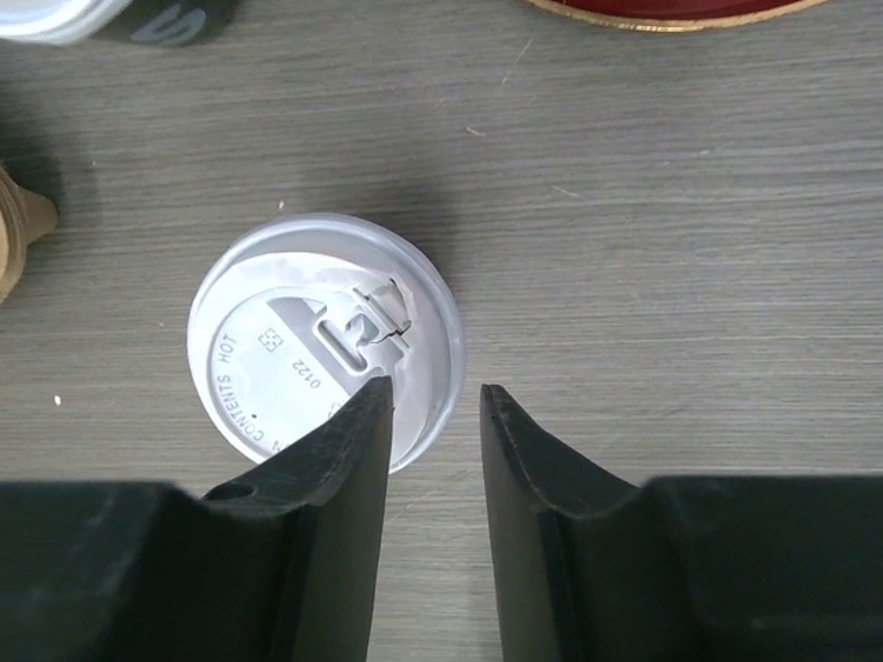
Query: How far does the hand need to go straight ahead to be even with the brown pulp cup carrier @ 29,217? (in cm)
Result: ~11.0 centimeters
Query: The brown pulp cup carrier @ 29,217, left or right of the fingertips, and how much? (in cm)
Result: left: 18.3 centimeters
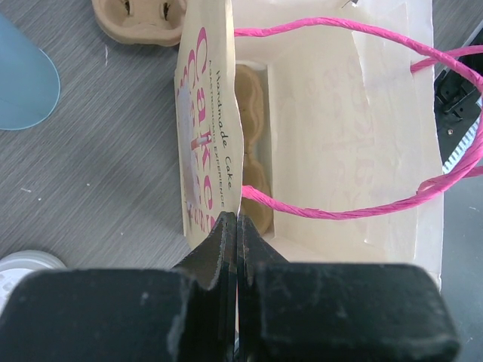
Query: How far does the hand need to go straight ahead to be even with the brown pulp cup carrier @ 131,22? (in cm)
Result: ~28.8 centimeters
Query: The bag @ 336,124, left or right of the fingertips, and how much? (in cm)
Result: right: 9.3 centimeters
